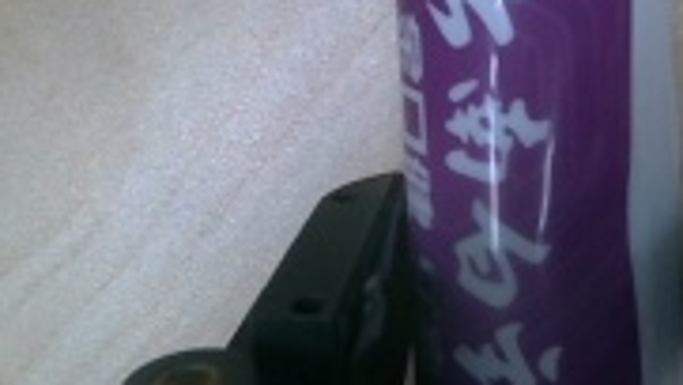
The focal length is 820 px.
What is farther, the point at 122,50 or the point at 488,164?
the point at 122,50

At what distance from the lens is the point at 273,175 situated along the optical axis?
113mm

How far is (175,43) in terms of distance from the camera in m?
0.114

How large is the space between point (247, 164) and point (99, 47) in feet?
0.080

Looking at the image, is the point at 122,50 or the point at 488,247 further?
the point at 122,50

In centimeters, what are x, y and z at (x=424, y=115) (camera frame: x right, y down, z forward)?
(0.8, -0.7, 7.4)

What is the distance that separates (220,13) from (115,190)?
2.8 cm

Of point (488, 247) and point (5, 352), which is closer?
point (488, 247)

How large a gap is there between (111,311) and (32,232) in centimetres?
1.5

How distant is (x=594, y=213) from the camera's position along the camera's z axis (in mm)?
70

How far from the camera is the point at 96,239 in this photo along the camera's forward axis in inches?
4.65

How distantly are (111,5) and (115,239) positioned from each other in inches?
1.22

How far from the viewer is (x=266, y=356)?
0.070 m

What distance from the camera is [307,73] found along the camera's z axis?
0.364 feet

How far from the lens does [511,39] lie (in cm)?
6.8

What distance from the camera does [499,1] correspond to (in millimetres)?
68

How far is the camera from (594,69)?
6.8cm

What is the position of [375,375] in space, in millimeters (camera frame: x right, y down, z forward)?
(3, 17, 77)

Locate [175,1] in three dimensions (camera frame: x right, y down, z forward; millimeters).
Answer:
(-21, -25, 113)

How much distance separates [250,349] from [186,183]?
0.158 ft
